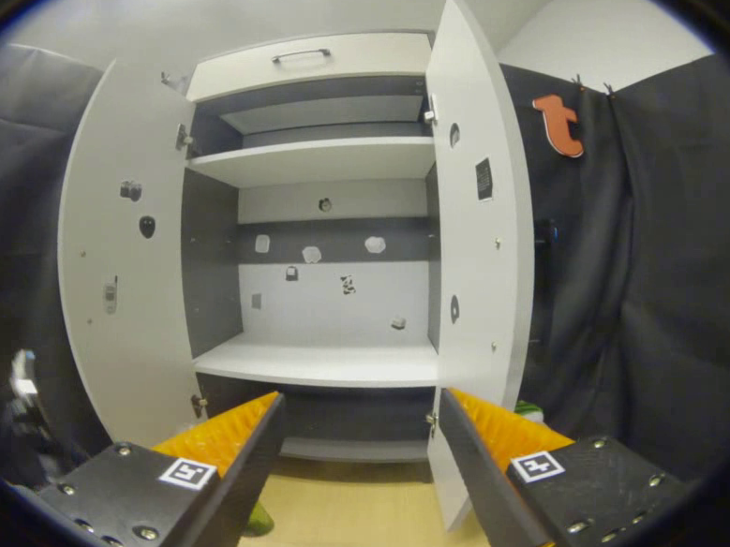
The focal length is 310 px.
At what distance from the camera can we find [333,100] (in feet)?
1.81

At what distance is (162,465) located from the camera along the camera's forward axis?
0.194 feet

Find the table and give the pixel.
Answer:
(356, 527)

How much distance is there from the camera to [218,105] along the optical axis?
485mm

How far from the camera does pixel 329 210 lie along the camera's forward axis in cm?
72.9

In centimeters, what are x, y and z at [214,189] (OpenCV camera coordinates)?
(-34.1, -21.6, 59.5)

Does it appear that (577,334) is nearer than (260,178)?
No

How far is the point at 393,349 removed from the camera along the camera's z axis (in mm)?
674

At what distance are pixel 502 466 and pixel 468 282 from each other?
27.5cm

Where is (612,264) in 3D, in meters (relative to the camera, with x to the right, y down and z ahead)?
(0.879, -0.034, 0.800)

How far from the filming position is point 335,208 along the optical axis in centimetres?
72.8

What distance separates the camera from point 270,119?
62.2 centimetres

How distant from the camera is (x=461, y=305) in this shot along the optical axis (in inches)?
13.97

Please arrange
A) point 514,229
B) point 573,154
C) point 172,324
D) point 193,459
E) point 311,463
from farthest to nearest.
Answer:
point 573,154, point 311,463, point 172,324, point 514,229, point 193,459

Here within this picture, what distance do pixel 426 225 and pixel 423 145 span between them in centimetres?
28.6

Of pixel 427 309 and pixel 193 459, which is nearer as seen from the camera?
pixel 193 459

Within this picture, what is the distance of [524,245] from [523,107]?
36.12 inches

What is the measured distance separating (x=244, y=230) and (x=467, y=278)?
0.61 metres
